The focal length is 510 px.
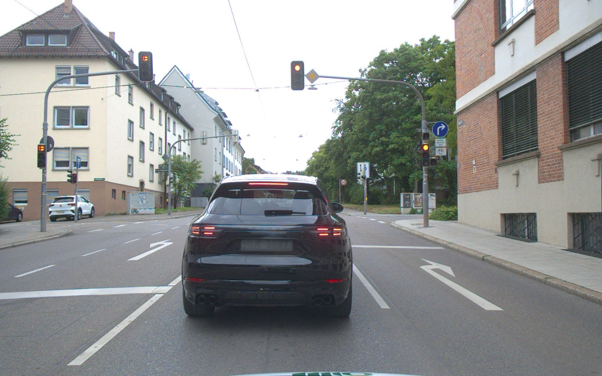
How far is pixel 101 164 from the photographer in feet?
121

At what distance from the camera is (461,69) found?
1964 cm

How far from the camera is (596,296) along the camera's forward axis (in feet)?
23.8

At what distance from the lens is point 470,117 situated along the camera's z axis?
18673 millimetres

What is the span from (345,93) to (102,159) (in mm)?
21622

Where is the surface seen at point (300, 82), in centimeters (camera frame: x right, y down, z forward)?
(-19, -373, 1927)

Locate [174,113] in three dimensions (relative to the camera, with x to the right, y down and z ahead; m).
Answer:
(-14.74, -7.64, 56.71)

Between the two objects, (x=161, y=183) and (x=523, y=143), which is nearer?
(x=523, y=143)

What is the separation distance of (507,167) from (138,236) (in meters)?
12.4

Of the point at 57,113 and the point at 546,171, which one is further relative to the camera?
the point at 57,113

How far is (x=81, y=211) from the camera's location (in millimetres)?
32817

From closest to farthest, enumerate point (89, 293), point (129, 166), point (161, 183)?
point (89, 293), point (129, 166), point (161, 183)

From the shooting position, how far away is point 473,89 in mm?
18389

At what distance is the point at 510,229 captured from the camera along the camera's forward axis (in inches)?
623

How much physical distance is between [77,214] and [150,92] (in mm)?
18061

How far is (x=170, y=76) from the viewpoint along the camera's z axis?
2700 inches

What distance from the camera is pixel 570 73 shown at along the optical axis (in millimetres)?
12247

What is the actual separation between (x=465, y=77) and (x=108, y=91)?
27579 millimetres

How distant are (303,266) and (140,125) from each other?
42807mm

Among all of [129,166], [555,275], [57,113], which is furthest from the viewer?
[129,166]

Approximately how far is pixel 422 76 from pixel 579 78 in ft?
102

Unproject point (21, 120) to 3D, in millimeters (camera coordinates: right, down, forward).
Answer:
(-20715, -4471, 36847)

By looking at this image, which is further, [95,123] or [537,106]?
[95,123]
